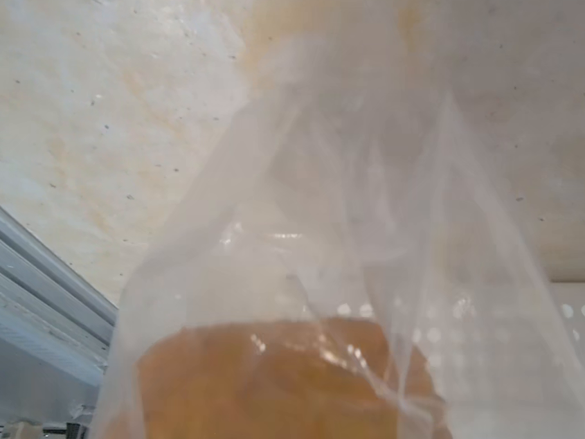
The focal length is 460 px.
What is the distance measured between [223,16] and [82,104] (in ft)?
0.26

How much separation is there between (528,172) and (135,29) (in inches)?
6.91

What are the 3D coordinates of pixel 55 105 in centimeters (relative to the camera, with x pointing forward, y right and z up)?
(20.5, -9.5, 4.4)

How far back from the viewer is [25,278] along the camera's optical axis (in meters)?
0.36

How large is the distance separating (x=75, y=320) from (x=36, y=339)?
0.07 meters

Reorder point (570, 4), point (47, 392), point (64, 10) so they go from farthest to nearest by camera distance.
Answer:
1. point (47, 392)
2. point (64, 10)
3. point (570, 4)

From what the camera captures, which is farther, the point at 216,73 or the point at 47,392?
the point at 47,392

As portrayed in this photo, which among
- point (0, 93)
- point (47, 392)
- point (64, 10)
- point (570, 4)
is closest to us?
point (570, 4)

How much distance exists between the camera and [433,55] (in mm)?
161

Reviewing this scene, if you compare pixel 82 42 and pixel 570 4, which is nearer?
pixel 570 4

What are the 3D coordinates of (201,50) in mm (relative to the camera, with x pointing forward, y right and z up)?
(172, -31, 57)

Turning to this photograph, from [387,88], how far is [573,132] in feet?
0.28

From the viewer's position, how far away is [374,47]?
0.529 ft

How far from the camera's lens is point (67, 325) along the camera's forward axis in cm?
44.1

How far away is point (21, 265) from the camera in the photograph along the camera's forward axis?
0.34m

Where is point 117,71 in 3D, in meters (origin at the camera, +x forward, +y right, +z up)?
(0.185, -0.064, 0.052)

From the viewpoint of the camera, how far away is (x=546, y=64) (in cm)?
15.8

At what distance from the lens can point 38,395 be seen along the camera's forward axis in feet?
2.29

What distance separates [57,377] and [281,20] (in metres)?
0.56

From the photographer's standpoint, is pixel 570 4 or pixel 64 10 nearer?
pixel 570 4

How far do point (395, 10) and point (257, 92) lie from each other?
6.2 centimetres

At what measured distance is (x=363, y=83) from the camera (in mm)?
176

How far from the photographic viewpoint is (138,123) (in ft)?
0.68
